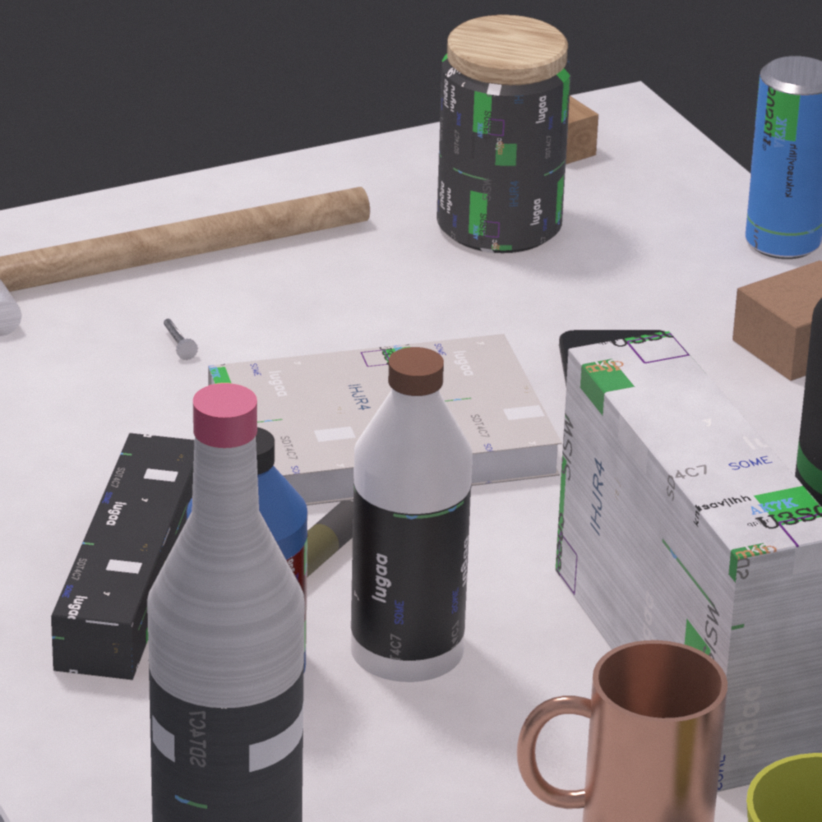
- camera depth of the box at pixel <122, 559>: 1.85 m.
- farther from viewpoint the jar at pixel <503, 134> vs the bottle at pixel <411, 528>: The jar.
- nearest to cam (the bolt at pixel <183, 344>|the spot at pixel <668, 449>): The spot at pixel <668, 449>.
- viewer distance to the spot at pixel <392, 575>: 1.78 m.
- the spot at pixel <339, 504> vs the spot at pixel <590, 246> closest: The spot at pixel <339, 504>.
